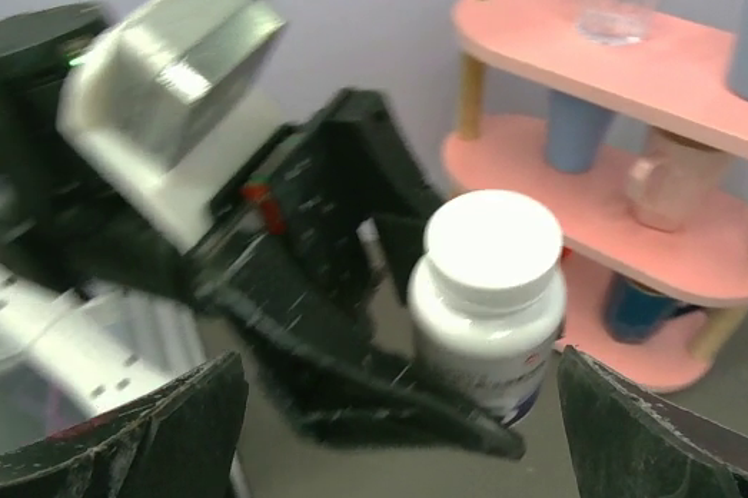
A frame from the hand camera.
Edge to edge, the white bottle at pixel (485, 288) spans 51 millimetres.
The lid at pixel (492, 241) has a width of 38 millimetres.
